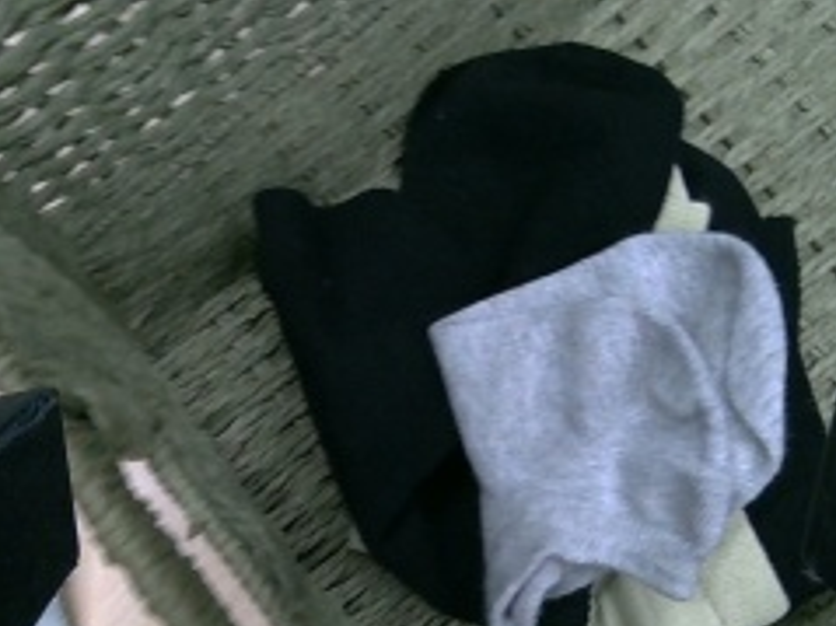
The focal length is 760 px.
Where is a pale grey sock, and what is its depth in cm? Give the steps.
Position in the image: (610, 365)
Edge pixels: (592, 256), (661, 591)
Apparent size = sqrt((661 - 592)**2 + (591 - 256)**2) = 342 px
Actual size ~ 8.1 cm
Distance from the camera = focal length * actual size / apparent size = 760 * 8.1 / 342 = 18.0 cm
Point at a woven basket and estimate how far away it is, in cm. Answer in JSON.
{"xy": [50, 138], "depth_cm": 19.4}
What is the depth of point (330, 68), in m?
0.243
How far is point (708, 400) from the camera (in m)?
0.165
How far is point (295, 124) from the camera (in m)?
0.241
